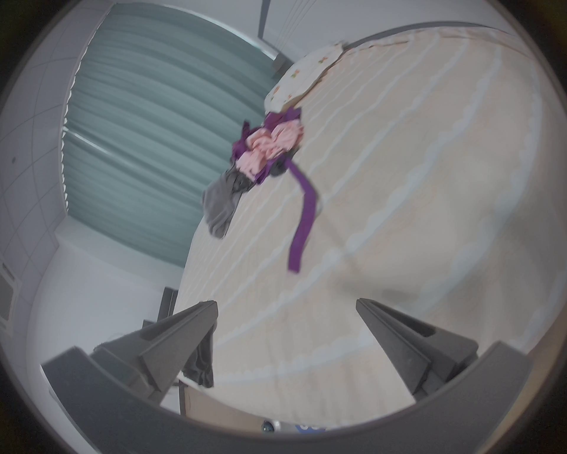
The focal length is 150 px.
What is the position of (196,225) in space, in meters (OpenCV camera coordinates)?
(-1.220, -0.017, 1.986)

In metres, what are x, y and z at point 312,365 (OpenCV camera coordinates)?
(0.028, 0.134, 0.116)

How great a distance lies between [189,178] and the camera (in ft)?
5.046

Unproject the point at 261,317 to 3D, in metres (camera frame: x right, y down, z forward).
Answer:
(-0.031, 0.131, 0.201)

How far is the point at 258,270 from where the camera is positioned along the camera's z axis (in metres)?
0.255

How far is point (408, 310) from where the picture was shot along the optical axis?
0.082 m

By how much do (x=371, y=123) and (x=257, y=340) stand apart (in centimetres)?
34.8

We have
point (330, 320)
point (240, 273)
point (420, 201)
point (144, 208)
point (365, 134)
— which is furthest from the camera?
point (144, 208)

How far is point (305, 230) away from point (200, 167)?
1.729 meters

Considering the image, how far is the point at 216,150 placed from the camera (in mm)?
1408

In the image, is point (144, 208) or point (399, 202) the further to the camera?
point (144, 208)

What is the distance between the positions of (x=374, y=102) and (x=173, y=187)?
2013 millimetres

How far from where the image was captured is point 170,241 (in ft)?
6.811

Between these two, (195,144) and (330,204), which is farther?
(195,144)

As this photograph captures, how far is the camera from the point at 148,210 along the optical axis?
5.401 ft

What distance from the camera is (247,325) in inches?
8.65

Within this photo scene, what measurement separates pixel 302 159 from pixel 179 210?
2046mm

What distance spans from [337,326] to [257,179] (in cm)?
40.6

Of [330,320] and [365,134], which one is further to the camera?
[365,134]

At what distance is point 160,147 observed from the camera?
1.223 metres

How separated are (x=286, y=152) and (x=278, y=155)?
0.106 ft

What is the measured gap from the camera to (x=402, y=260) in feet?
0.329

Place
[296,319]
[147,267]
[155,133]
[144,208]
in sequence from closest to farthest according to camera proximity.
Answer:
[296,319] < [155,133] < [144,208] < [147,267]
